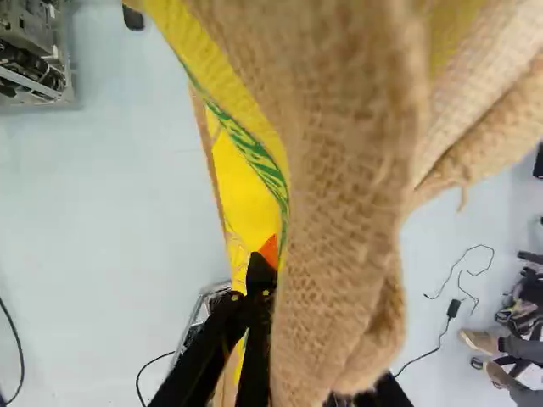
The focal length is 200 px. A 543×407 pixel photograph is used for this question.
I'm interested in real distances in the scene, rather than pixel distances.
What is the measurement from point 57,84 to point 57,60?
87 millimetres

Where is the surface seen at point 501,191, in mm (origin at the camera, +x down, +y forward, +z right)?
(-121, 1169, 1326)

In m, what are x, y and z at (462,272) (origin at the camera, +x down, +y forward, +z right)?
(0.373, 1.215, 1.122)

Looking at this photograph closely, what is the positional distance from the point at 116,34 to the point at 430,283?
195.1cm

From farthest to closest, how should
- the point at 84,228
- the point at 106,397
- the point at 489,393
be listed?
the point at 489,393
the point at 106,397
the point at 84,228

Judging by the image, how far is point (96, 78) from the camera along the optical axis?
2.554 ft

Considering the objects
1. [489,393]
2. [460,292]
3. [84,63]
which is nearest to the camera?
[84,63]

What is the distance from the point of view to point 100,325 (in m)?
0.959

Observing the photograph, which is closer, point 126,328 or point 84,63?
point 84,63

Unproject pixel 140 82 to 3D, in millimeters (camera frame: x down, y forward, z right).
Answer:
(-520, 805, -558)

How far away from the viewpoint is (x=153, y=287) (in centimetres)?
96.7

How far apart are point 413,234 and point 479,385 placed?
1.421m

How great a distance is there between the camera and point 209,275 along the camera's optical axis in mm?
996

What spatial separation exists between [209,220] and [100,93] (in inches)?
26.00

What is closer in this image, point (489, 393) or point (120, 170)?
point (120, 170)

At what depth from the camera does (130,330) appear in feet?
3.231

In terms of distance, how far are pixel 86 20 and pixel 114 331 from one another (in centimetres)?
135.2

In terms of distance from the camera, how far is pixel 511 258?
4.110 feet

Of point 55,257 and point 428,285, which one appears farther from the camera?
point 428,285

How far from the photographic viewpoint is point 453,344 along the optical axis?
1.310 metres

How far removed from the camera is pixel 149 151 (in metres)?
0.858

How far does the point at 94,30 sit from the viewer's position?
74.3cm

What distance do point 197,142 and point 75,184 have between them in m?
0.539
